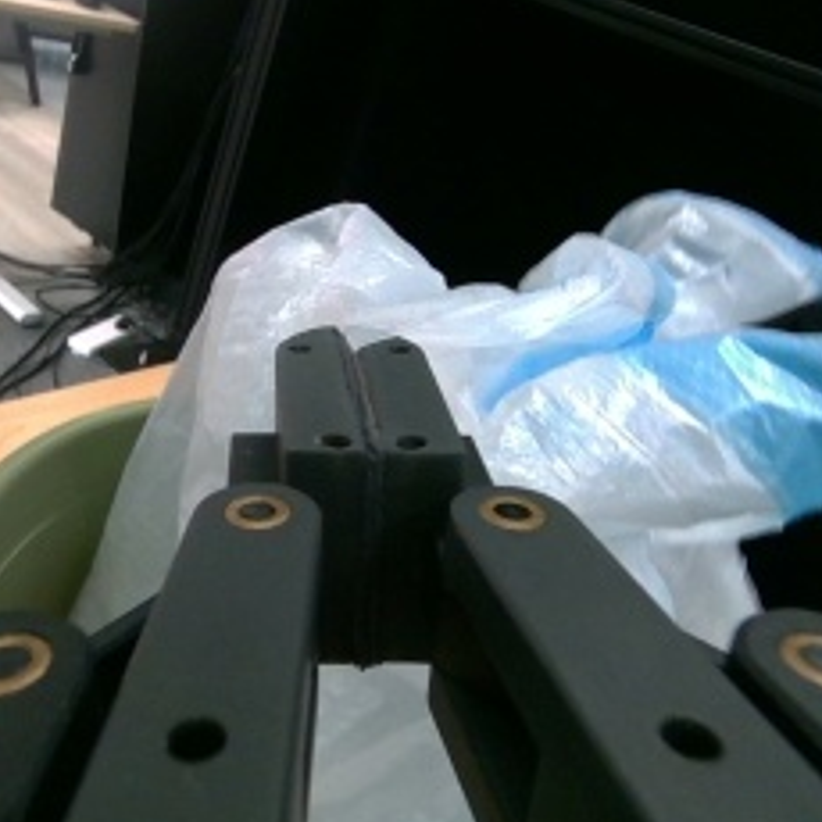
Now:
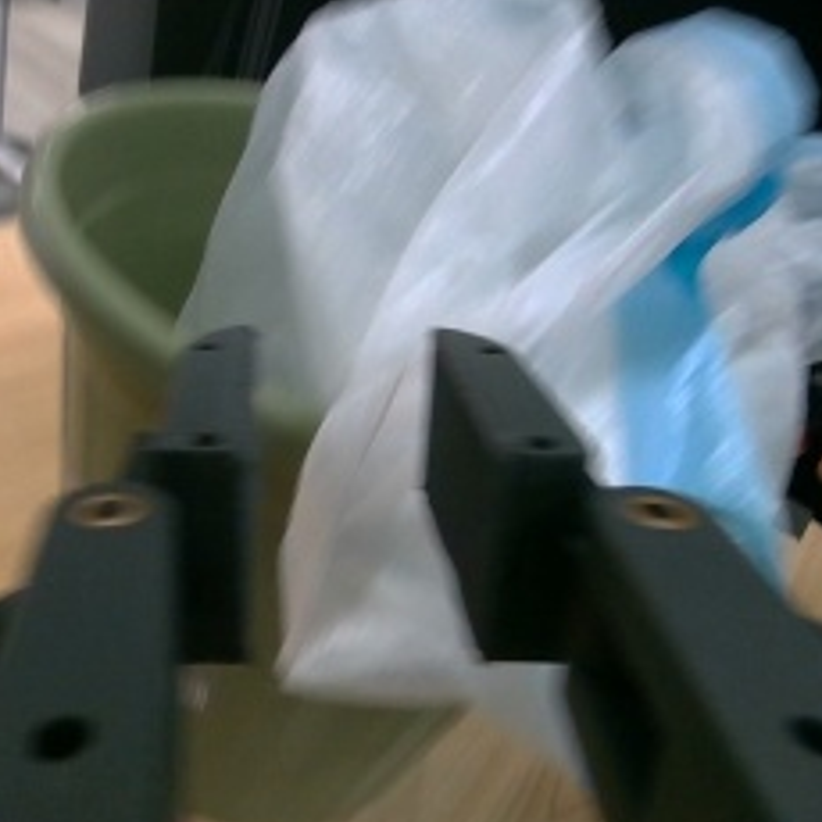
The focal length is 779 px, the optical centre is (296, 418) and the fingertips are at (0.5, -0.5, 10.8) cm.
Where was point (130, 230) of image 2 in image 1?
[44, 548]
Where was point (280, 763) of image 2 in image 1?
out of view
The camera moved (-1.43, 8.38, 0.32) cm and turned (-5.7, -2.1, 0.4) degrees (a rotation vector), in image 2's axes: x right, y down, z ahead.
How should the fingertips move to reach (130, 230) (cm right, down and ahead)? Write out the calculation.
Same point in image 1: (44, 548)
Lens distortion: small
Without the rotation = (44, 548) rotated by (5.7, 2.1, -0.4) degrees = (79, 470)
Parallax in y = 470 - 230 = 240 px
Pixels from centre = 470 - 418 = 52 px
Depth = (focal length × move down - pixels from centre × move ahead) / parallax = (779 × 8.38 - 52 × 0.32) / 240 = (6528.02 - 16.64) / 240 = 6511.38 / 240 = 27.1 cm
Right of the camera = (x - centre x) × depth / focal length = (130 - 296) × 27.1 / 779 = -5.8 cm
Down from the camera = (y - centre y) × depth / focal length = (230 - 418) × 27.1 / 779 = -6.5 cm
Offset = (right, down, depth) - fingertips = (-5.8, -6.5, 27.1) - (0.5, -0.5, 10.8) = (-6.3, -6.0, 16.3) cm
Between the fingers? no
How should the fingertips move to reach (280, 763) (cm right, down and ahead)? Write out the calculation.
Same point in image 1: out of view, so can't triangulate
Estimated depth ≈ 23.9 cm
Right of the camera = (x - centre x) × depth / focal length = (280 - 296) × 23.9 / 779 = -0.5 cm
Down from the camera = (y - centre y) × depth / focal length = (763 - 418) × 23.9 / 779 = 10.6 cm
Offset = (right, down, depth) - fingertips = (-0.5, 10.6, 23.9) - (0.5, -0.5, 10.8) = (-1.0, 11.1, 13.1) cm
Between the fingers? no
